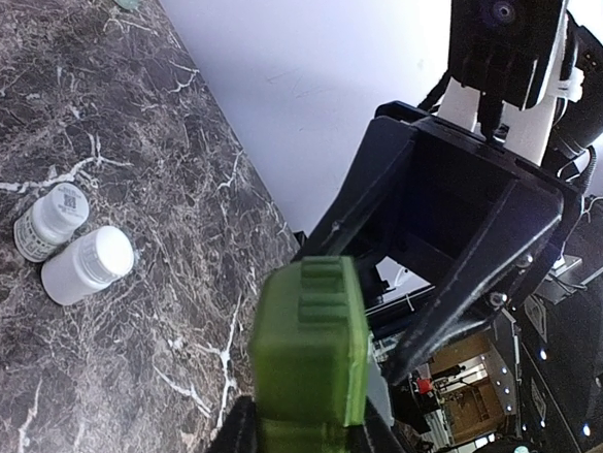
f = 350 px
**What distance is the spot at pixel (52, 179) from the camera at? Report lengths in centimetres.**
21 cm

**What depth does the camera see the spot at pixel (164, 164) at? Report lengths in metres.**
0.37 m

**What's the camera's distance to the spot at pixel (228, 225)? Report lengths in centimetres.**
46 cm

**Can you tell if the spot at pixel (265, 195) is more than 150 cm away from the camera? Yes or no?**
No

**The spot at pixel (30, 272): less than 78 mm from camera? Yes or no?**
No

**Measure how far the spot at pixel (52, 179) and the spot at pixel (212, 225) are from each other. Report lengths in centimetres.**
23 cm

